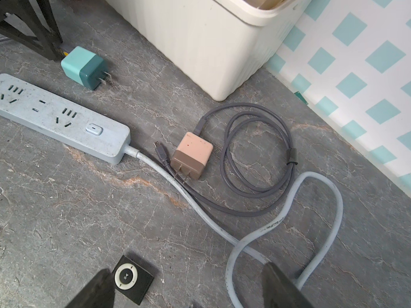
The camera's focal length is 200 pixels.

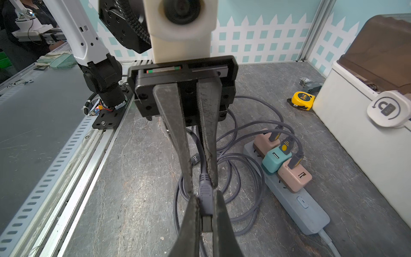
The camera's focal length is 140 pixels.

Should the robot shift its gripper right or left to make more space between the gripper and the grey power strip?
left
